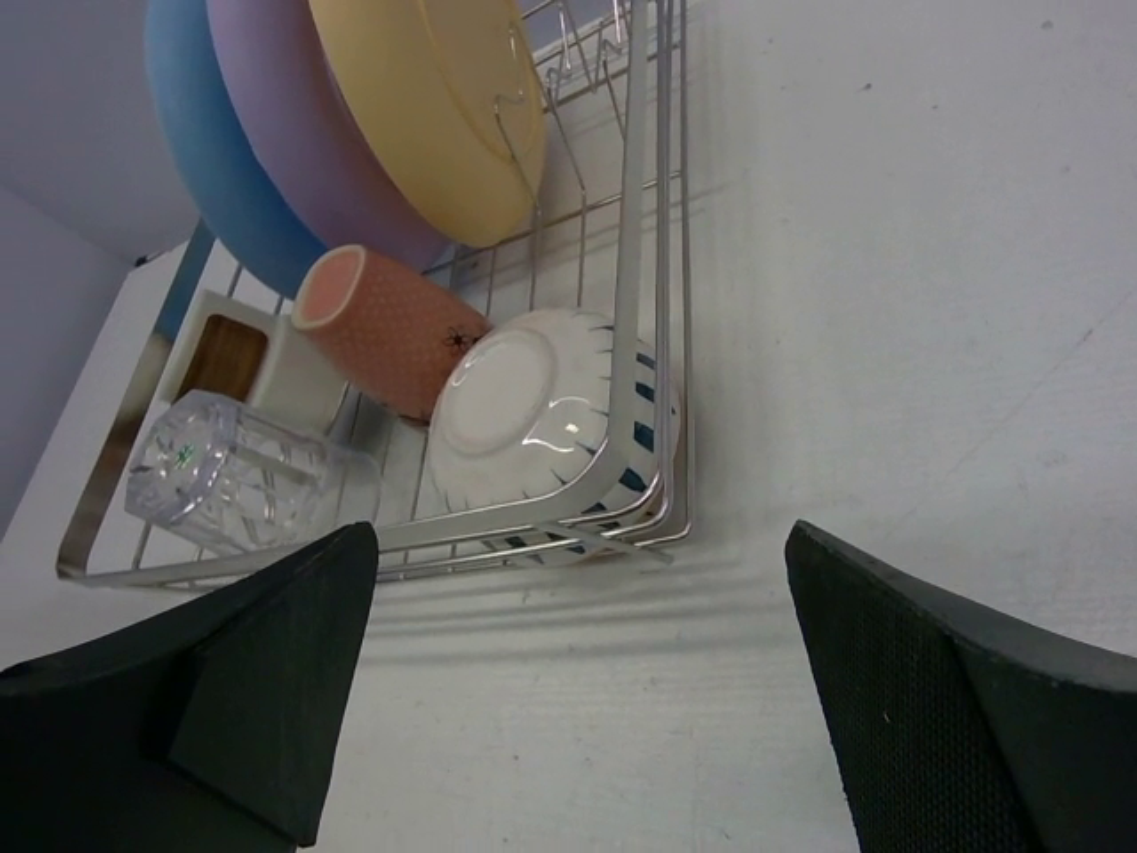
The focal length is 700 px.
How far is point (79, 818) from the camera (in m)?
0.064
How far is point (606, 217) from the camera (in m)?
0.404
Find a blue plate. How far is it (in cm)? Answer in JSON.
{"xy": [242, 208], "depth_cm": 33.9}
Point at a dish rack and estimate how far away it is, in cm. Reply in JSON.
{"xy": [633, 244], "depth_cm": 23.3}
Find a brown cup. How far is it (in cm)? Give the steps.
Location: (393, 329)
Endpoints: (347, 378), (416, 274)
Span in the image = √((416 - 347)² + (378 - 274)²) = 125 px
Real span ≈ 5.5 cm
Depth = focal length × real span / span in the image = 700 × 5.5 / 125 = 30.8 cm
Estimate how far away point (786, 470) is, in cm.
27.9
